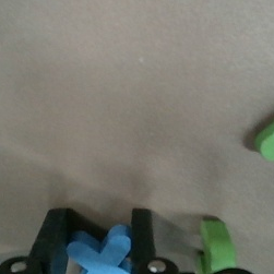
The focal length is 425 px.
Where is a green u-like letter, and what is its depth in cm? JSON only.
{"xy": [213, 245], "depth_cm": 14.6}
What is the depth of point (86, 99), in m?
0.15
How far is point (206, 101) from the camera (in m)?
0.15
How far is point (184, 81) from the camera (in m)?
0.14
